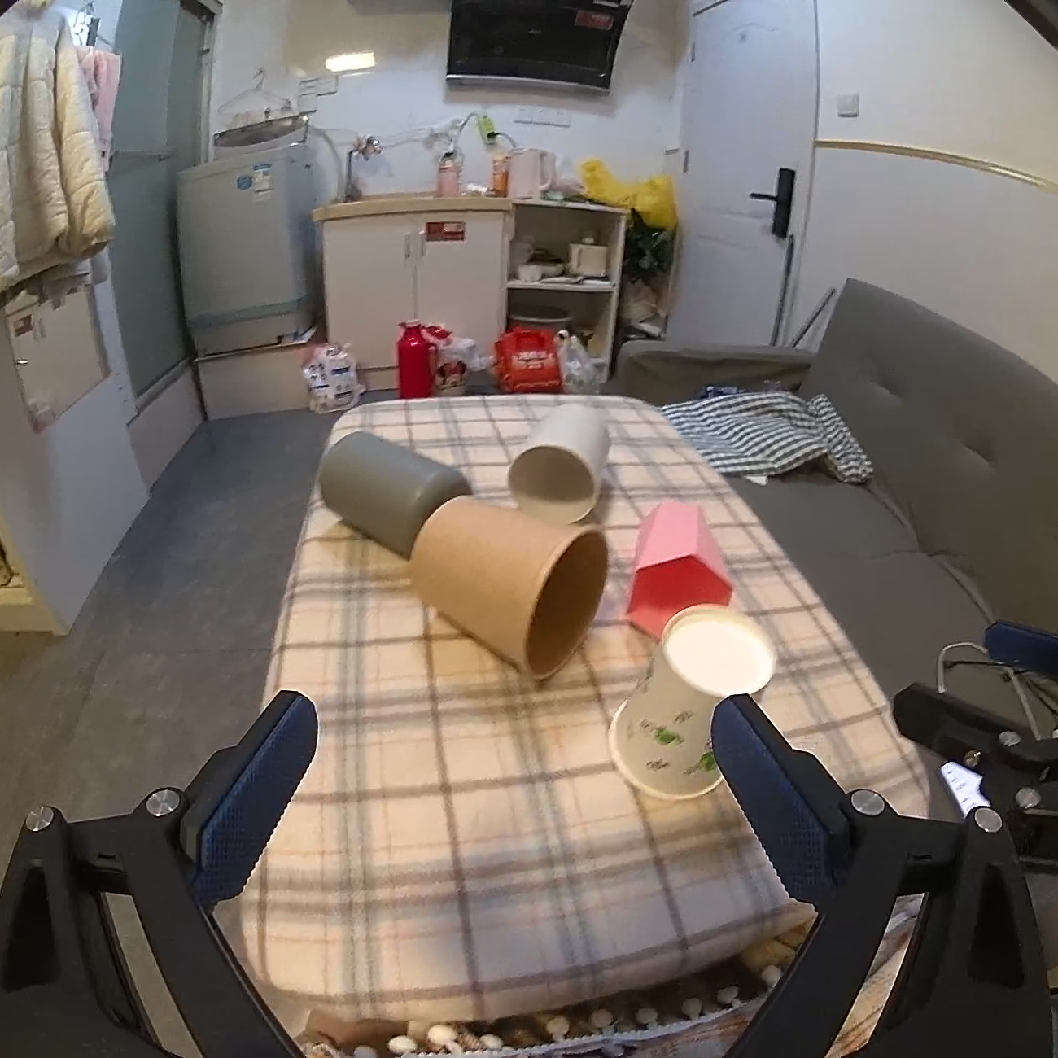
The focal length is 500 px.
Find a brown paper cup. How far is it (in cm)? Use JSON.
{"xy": [520, 582], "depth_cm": 23.8}
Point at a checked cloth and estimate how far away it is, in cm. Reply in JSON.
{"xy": [461, 857], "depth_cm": 19.9}
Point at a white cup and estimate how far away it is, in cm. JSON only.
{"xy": [714, 652], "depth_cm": 20.2}
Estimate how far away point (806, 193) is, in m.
1.027
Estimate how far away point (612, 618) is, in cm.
32.3
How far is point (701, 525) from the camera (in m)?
0.317
